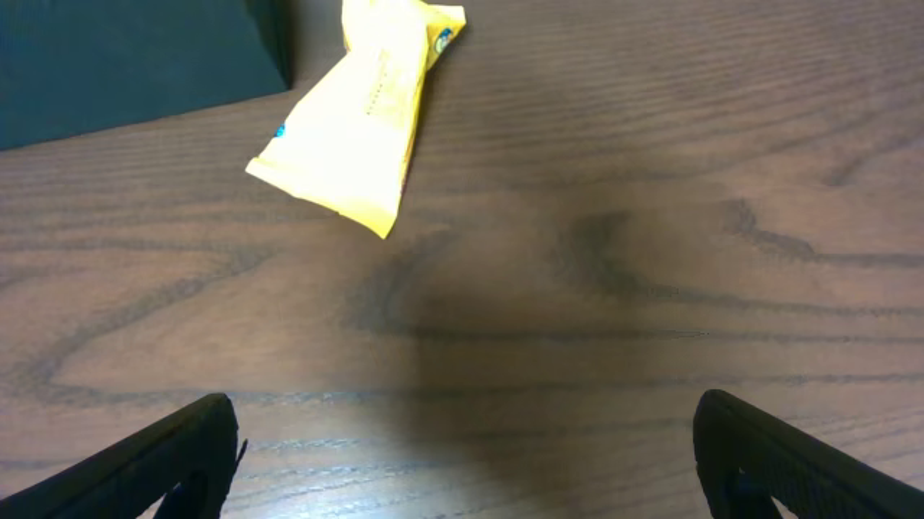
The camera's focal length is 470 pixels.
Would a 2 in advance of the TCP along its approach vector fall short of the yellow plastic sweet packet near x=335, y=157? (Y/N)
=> Y
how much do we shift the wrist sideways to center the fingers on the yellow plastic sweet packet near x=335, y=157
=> left 2.1 in
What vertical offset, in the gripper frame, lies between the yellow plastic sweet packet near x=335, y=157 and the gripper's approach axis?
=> up 1.0 in
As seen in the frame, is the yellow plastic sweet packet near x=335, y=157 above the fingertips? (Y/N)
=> Y
